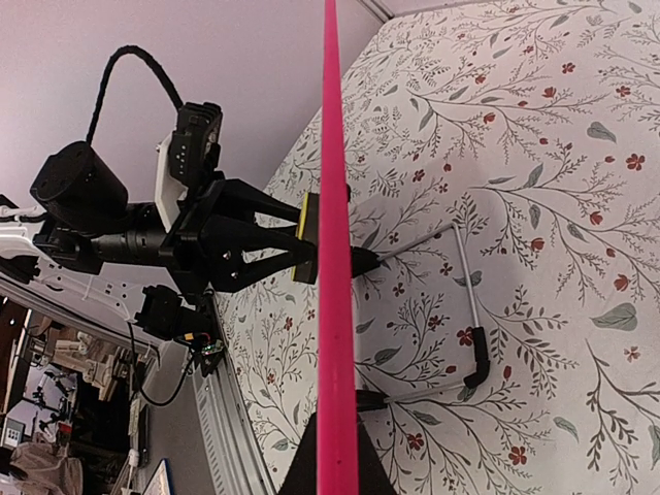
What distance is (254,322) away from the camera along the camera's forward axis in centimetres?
52.4

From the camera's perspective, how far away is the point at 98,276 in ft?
1.57

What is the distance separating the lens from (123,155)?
2.048ft

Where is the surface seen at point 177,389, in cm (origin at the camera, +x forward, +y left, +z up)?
(64.1, 32.0, -29.7)

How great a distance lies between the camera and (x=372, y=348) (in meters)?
0.33

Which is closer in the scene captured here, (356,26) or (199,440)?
(199,440)

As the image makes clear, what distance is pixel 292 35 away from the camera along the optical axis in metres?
0.66

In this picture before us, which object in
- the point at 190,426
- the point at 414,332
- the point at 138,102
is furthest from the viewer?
the point at 138,102

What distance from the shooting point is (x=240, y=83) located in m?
0.67

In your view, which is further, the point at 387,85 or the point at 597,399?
the point at 387,85

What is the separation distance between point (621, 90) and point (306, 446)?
0.36 meters

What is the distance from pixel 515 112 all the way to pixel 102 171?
385 millimetres

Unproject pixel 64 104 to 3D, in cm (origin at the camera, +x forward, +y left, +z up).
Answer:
(52.7, 54.0, 28.5)

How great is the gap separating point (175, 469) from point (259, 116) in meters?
0.74

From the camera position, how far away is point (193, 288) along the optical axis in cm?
24.9

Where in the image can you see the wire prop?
(471, 299)

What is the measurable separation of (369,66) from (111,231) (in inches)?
22.06

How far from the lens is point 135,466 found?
66.1 centimetres
